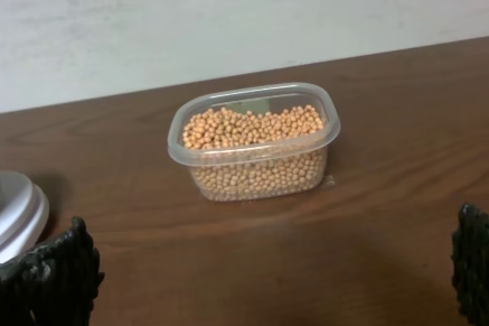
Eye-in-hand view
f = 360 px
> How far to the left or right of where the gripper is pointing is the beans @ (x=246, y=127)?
21 millimetres to the left
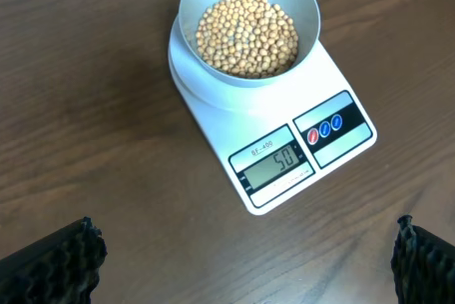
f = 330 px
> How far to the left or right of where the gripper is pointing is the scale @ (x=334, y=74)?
86 millimetres to the right
